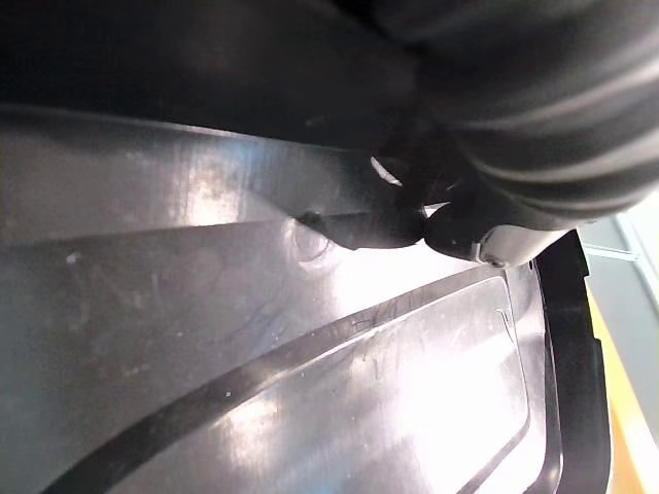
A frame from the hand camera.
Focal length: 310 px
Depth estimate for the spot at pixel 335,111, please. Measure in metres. I'd say 0.063 m.
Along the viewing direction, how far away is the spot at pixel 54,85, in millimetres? 43 mm from the camera.
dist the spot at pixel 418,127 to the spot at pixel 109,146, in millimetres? The distance is about 59 mm.
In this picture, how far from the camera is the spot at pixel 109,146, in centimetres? 4.9 cm, roughly.
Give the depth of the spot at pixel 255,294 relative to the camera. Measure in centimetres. The camera is 6.3 cm from the spot at pixel 255,294.
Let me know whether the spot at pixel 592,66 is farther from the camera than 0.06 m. No.
